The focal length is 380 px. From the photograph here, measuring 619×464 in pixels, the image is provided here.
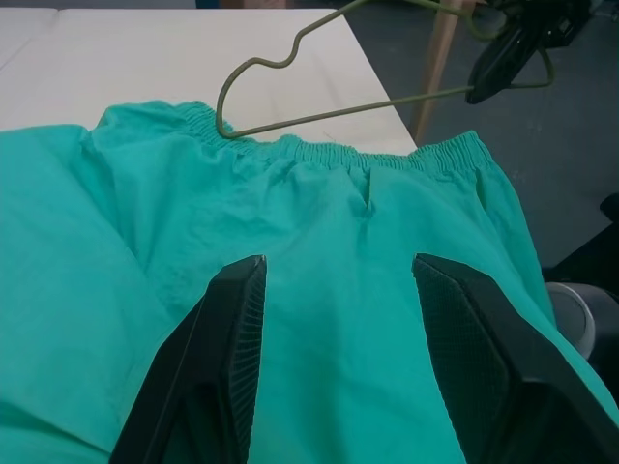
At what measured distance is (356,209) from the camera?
0.652 ft

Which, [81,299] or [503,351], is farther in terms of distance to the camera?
[81,299]

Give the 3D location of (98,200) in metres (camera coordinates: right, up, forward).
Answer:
(-0.114, 0.018, 0.203)

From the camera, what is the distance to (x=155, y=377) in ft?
0.21

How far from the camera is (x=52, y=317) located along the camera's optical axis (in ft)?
0.46

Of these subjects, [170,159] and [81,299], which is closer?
[81,299]

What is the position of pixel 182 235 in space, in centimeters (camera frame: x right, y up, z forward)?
(-6.8, -0.1, 20.4)

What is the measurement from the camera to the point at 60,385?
0.13 meters

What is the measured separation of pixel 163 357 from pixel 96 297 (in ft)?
0.33

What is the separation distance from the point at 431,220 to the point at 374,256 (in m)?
0.03

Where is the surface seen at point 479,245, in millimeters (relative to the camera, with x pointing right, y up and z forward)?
(79, -5, 177)

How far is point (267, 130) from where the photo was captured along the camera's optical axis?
29.5cm

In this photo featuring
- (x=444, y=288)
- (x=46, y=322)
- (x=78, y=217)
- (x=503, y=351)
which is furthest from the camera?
(x=78, y=217)

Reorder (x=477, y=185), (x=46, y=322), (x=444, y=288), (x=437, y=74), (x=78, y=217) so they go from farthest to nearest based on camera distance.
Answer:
1. (x=437, y=74)
2. (x=477, y=185)
3. (x=78, y=217)
4. (x=46, y=322)
5. (x=444, y=288)

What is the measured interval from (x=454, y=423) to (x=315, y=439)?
76 millimetres

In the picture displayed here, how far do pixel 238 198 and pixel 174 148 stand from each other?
0.161ft

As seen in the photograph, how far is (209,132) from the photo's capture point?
0.844 ft

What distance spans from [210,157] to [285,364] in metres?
0.14

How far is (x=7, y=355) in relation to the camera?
0.425 ft

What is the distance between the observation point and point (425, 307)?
9.9 centimetres

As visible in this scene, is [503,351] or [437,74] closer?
[503,351]

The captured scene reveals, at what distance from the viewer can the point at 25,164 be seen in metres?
0.20

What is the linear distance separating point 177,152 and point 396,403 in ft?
0.58
